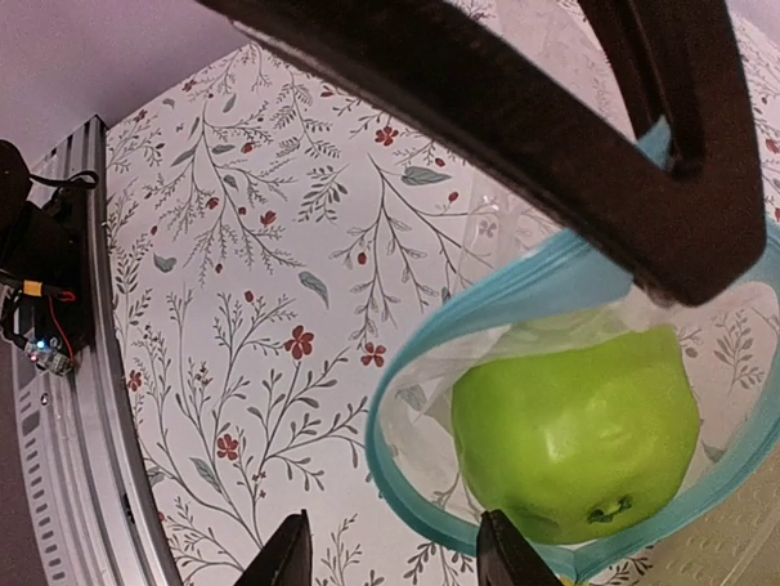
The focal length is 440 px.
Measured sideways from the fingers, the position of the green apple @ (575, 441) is 4.0 cm to the right.
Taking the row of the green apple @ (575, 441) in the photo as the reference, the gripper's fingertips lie below it.
